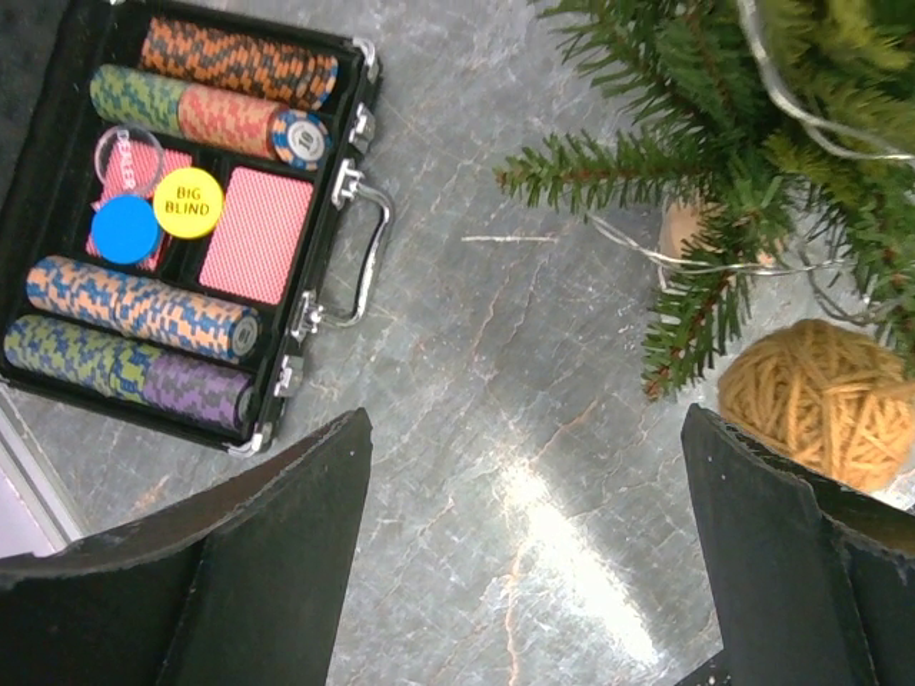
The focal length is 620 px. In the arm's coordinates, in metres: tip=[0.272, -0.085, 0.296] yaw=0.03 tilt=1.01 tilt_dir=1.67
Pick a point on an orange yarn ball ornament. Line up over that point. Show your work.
Orange yarn ball ornament: at (818, 396)
Spot straight below the gripper: (575, 424)
Offset right in the picture: about 0.075 m
Offset up in the picture: about 0.007 m
Picture right, in the arm's axes = (cos(yaw), sin(yaw)) = (cos(0.03), sin(0.03)) = (1.000, 0.030)
Picture up, in the arm's axes = (-sin(yaw), cos(yaw)) = (-0.030, 1.000)
Move = offset right * picture right + offset up * picture up = 0.075 * (1.000, 0.030) + 0.007 * (-0.030, 1.000) = (0.075, 0.009) m
New position = tip + move = (0.272, -0.085) + (0.075, 0.009) = (0.347, -0.076) m
Length of the move = sqrt(0.075^2 + 0.009^2) = 0.076 m
Lined up to begin with (within 0.02 m)? 0.076 >= 0.02, so no
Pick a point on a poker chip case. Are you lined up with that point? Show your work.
Poker chip case: at (86, 329)
Spot straight below the gripper: (575, 424)
Offset right in the picture: about -0.338 m
Offset up in the picture: about 0.066 m
Picture right, in the arm's axes = (cos(yaw), sin(yaw)) = (cos(0.03), sin(0.03)) = (1.000, 0.030)
Picture up, in the arm's axes = (-sin(yaw), cos(yaw)) = (-0.030, 1.000)
Move = offset right * picture right + offset up * picture up = -0.338 * (1.000, 0.030) + 0.066 * (-0.030, 1.000) = (-0.340, 0.056) m
New position = tip + move = (0.272, -0.085) + (-0.340, 0.056) = (-0.068, -0.029) m
Length of the move = sqrt((-0.340)^2 + 0.056^2) = 0.345 m
Lined up (within 0.02 m)? 0.345 >= 0.02, so no
